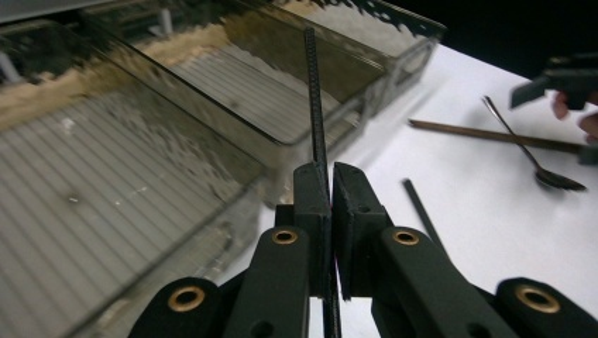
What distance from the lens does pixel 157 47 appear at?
0.363 metres

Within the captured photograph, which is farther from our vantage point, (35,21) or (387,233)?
(35,21)

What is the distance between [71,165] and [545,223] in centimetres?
42.8

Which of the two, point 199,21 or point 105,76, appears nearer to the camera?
point 105,76

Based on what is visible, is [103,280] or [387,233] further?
[103,280]

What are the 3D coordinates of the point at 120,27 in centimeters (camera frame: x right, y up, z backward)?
(-18.9, 15.0, -32.1)

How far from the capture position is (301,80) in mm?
374

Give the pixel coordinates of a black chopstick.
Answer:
[315, 106]

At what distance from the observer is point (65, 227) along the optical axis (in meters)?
0.218

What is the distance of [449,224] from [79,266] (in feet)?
0.942

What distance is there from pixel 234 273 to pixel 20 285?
13.1cm

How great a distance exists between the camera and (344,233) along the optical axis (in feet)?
0.262

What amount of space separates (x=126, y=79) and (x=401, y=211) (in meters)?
0.253

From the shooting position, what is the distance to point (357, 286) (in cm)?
8.1

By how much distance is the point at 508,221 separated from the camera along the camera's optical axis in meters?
0.282

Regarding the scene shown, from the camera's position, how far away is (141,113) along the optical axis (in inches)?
10.01

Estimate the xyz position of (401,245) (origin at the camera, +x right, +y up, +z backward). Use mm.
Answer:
(23, -17, -68)

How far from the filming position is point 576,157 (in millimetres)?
363
